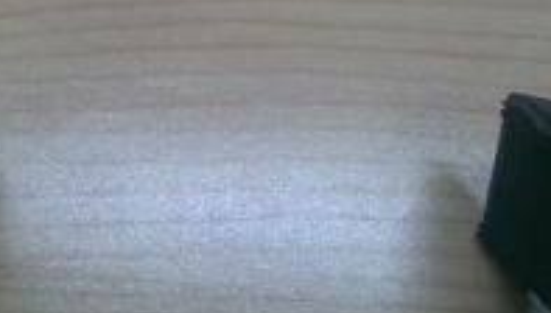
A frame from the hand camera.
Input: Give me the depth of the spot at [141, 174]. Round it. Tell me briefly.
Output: In camera coordinates, the spot at [141, 174] has a depth of 11 cm.
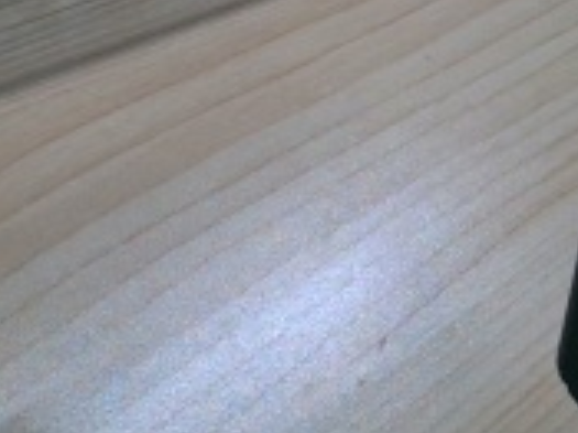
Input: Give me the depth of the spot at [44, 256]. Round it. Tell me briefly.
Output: In camera coordinates, the spot at [44, 256] has a depth of 14 cm.
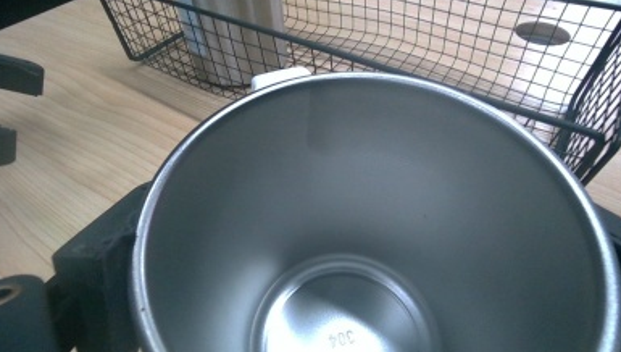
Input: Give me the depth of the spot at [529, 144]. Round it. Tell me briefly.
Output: In camera coordinates, the spot at [529, 144] has a depth of 7 cm.
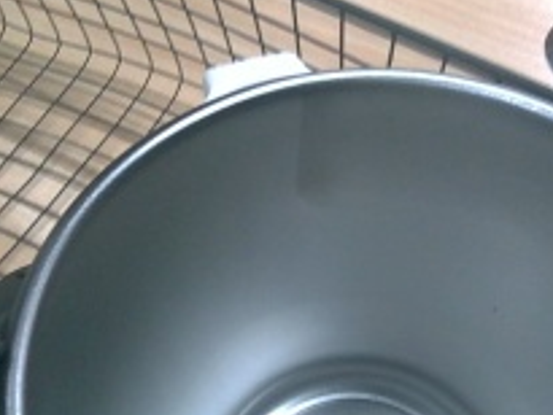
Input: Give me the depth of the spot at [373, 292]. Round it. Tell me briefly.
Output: In camera coordinates, the spot at [373, 292] has a depth of 10 cm.
